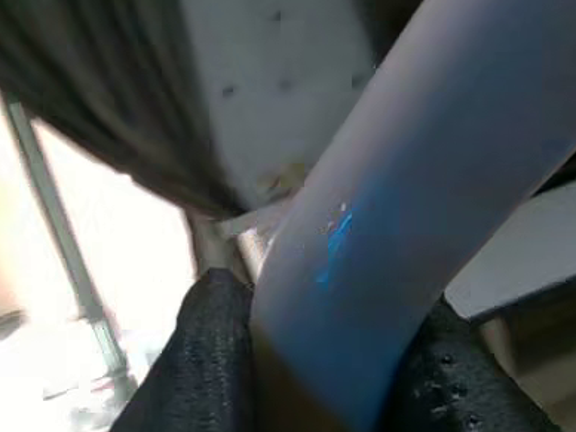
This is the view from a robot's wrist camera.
> What is the depth value of pixel [232, 413]? A rough figure will do.
It's roughly 6cm from the lens.
> What is the true 3D distance from pixel [425, 275] to pixel [232, 413]? A rough figure will do.
Roughly 3cm in a straight line.
> Estimate, in the real 3D scene, the distance from pixel [248, 328] to pixel [392, 308]. A rough figure will do.
roughly 2cm
> Could you tell me how far apart pixel [486, 367] and pixel [417, 45] really are? A rough figure will do.
It's about 4cm.
> what depth is pixel [441, 361] at
A rough figure will do.
Close to 6cm.
> At what distance from the camera does pixel [248, 328] appear? A rough figure will do.
7cm from the camera.
